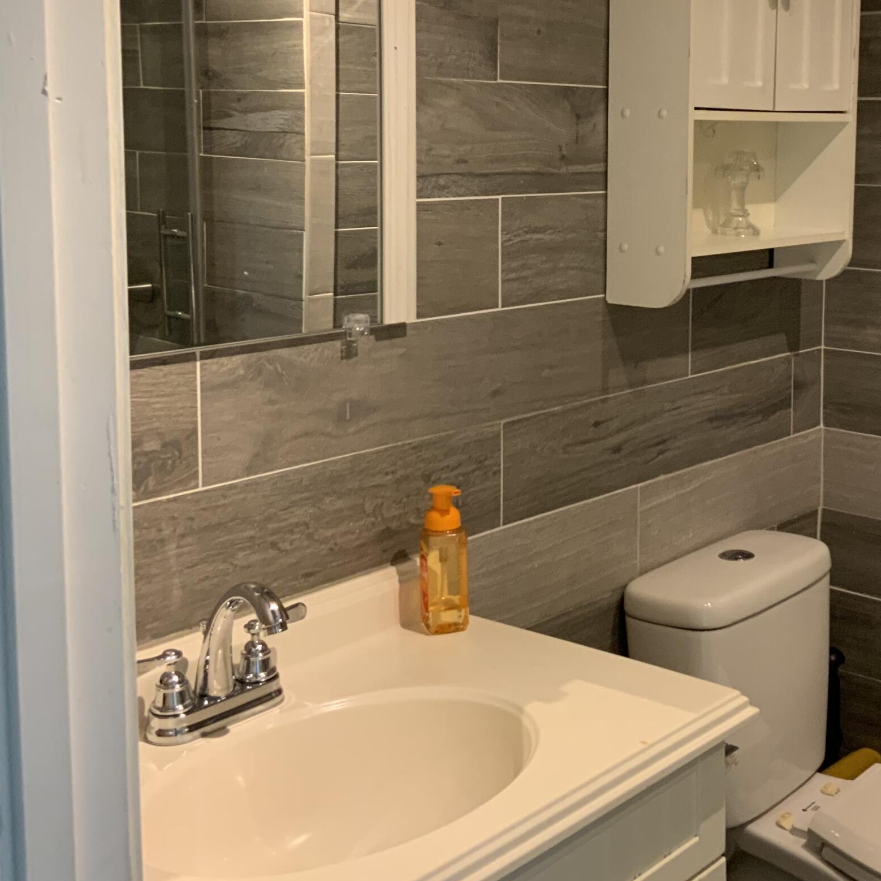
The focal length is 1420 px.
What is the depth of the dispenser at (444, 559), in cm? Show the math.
Edge pixels: (440, 485), (445, 633)
True span: about 18.5 cm
Apparent span = sqrt((445 - 440)^2 + (633 - 485)^2) = 148 px
Depth = focal length * true span / apparent span = 1420 * 18.5 / 148 = 177.5 cm
